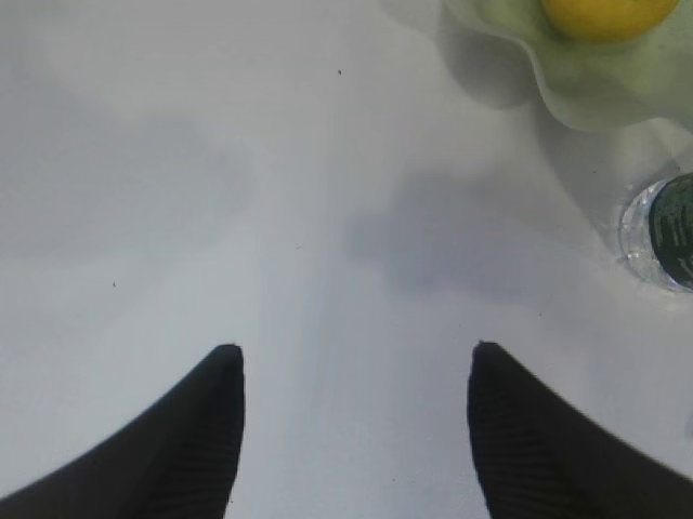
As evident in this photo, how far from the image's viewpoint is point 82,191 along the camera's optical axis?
25.0 cm

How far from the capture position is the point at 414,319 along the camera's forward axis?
0.256m

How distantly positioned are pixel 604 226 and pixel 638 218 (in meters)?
0.019

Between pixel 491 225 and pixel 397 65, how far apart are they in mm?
93

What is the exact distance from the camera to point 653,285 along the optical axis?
26.9cm

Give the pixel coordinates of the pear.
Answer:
(606,14)

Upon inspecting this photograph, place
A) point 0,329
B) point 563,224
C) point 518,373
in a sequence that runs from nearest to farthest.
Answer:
point 518,373 → point 0,329 → point 563,224

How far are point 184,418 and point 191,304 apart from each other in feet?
0.556

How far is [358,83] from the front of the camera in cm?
26.8

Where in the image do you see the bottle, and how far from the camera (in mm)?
(666, 231), 233 mm

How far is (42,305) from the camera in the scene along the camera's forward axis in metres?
0.243

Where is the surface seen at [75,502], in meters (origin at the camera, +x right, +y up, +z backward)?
(-0.032, -0.031, -0.063)

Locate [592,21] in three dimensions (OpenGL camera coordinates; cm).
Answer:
(11.1, 10.0, -24.2)

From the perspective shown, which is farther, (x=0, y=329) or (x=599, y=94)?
(x=599, y=94)

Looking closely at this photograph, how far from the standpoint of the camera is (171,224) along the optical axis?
0.826 ft

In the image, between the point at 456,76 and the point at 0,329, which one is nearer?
the point at 0,329

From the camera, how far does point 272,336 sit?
0.250m

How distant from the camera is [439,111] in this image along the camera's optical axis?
0.884 feet

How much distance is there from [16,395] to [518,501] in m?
0.229
